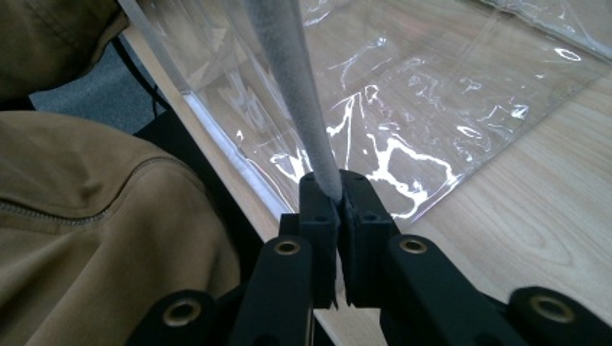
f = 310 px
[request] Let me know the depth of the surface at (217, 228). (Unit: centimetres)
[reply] The depth is 21.8 cm.
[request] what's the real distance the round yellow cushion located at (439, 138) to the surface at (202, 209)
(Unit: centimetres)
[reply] I can't spot any round yellow cushion.
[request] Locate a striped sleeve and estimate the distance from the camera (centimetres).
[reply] I don't see any striped sleeve in this image.
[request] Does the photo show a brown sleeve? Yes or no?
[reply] yes
